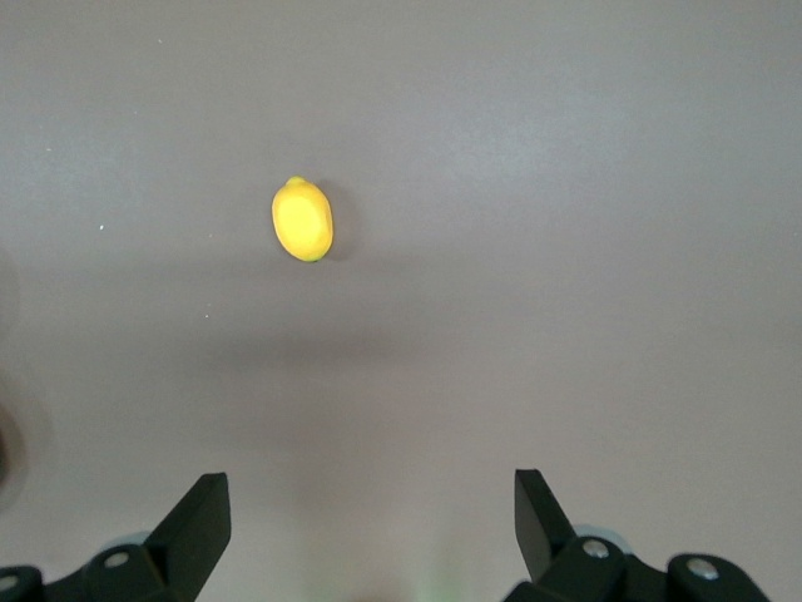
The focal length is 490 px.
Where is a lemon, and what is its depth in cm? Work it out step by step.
Position in the image: (303, 220)
Opposite edges: (302, 178), (302, 260)
Size in the image = 260 − 178 = 82 px
Physical size ≈ 8.6 cm
Distance from the camera = focal length × physical size ÷ size in the image = 490 × 8.6 ÷ 82 = 51.4 cm
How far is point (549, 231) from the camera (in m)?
0.55
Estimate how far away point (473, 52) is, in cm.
50.9
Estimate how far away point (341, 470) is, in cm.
62.6
